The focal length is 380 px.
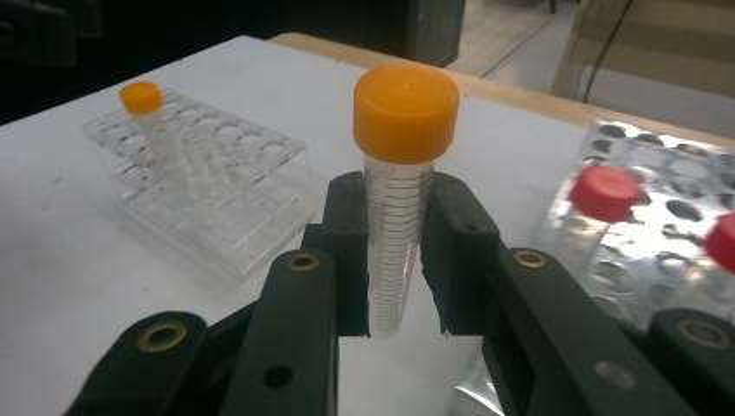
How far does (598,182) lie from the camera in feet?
0.43

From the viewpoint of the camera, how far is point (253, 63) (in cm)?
54.2

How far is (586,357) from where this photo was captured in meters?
0.05

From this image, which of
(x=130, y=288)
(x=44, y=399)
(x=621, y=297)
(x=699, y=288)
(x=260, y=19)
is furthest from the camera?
(x=260, y=19)

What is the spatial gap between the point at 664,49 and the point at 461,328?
1555 millimetres

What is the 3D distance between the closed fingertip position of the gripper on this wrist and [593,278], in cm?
12.1

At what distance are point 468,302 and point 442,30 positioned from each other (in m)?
1.99

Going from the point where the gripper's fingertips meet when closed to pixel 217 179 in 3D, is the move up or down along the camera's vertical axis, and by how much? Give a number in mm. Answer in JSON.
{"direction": "up", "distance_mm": 25}

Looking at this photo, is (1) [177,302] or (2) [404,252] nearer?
(2) [404,252]

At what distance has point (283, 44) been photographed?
0.65m

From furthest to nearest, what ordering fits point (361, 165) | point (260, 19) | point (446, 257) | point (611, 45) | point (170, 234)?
1. point (611, 45)
2. point (260, 19)
3. point (361, 165)
4. point (170, 234)
5. point (446, 257)

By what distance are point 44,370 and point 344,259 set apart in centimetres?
24.9

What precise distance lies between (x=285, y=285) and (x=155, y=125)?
0.20m

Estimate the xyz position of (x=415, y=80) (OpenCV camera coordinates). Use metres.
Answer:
(0.008, -0.022, 0.064)

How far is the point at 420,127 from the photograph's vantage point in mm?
60

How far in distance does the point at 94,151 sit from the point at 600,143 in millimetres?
459

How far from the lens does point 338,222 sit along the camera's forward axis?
77 millimetres

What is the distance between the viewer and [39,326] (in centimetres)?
24.0

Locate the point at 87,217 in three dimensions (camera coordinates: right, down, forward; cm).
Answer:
(-23.5, 0.8, 31.4)

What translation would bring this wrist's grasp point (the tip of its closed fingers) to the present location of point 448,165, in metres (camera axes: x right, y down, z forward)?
(0.068, -0.047, 0.248)

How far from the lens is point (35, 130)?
0.41m

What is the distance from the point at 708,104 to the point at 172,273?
8.070 feet

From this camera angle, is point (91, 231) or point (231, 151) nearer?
point (231, 151)

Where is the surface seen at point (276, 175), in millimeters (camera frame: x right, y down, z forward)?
(-72, -25, 299)

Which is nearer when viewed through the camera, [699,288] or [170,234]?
[699,288]

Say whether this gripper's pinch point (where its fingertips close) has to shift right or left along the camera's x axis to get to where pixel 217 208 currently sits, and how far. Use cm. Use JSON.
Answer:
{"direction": "left", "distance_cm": 9.7}

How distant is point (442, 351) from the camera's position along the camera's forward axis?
0.23 metres
